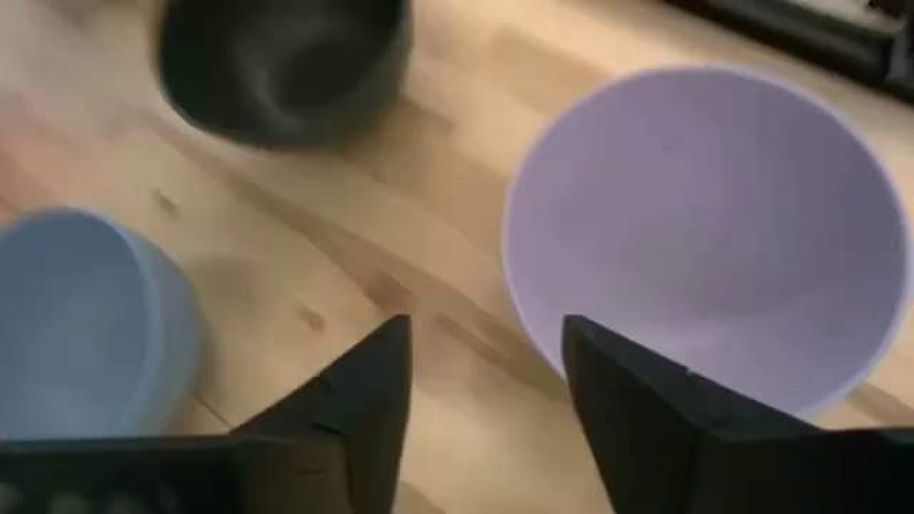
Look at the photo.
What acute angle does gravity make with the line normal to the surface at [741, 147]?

Roughly 54°.

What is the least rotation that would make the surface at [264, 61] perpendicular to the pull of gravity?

Roughly 31°.

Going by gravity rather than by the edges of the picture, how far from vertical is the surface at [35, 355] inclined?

Roughly 51°.

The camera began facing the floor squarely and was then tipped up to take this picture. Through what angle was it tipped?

Roughly 14°.

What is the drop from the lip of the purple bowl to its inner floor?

Roughly 2.5 inches.

